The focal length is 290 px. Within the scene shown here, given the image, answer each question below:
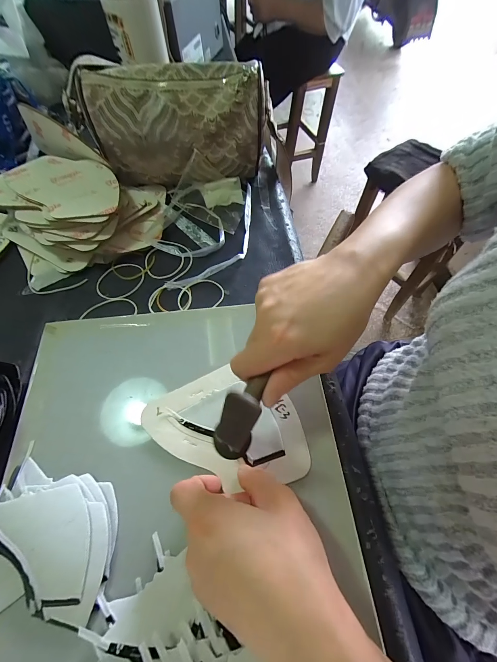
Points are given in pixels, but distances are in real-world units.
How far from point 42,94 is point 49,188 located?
34.8cm

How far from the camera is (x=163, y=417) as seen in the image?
265mm

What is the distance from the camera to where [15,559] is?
21.0 centimetres

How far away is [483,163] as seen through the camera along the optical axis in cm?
23.6

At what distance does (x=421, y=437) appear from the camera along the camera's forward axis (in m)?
0.241

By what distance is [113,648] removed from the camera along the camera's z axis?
177 mm

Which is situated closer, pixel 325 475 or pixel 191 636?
pixel 191 636

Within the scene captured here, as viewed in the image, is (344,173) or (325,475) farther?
(344,173)

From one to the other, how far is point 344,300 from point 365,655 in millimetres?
180

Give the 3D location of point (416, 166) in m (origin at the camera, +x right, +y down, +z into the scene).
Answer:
(0.542, -0.530, 0.922)

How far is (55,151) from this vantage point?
1.411ft

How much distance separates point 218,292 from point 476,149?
281 mm

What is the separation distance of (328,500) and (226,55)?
40.02 inches

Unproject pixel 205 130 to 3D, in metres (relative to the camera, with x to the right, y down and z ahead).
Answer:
(-0.056, -0.260, 0.372)

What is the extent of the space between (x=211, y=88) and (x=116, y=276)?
0.862 ft

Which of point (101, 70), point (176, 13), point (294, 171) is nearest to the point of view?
point (101, 70)

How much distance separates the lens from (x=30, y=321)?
13.40 inches

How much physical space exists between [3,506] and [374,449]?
0.335 metres

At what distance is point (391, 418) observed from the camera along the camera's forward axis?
0.915 ft

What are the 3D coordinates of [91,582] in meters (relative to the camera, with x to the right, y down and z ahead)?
(-0.112, 0.179, 0.204)

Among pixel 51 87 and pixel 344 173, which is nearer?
pixel 51 87

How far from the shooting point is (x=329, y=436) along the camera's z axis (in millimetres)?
259

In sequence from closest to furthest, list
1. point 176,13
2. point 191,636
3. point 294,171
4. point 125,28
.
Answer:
point 191,636 < point 125,28 < point 176,13 < point 294,171
